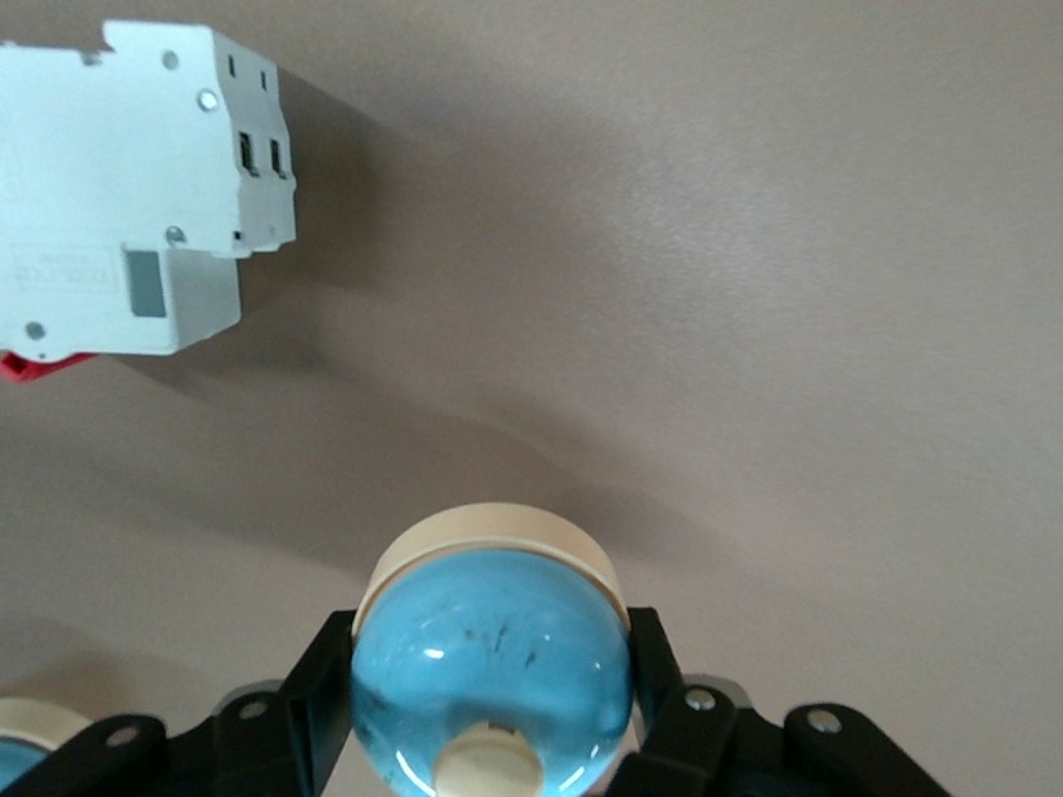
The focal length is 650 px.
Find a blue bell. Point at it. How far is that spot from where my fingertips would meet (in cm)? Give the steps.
Where the fingertips would meet: at (493, 634), depth ≈ 16.4 cm
Blue bell: at (490, 668), depth ≈ 11.6 cm
Forward = object depth - fingertip depth = 11.6 - 16.4 = -4.8 cm
Right of the fingertips ≈ 0.3 cm
Down from the fingertips ≈ -1.1 cm
Distance = √(forward² + right² + down²) = √((-4.8)² + 0.3² + (-1.1)²) = 4.9 cm
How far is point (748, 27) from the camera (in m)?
0.155
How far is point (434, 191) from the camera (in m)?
0.165
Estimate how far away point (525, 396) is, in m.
0.183
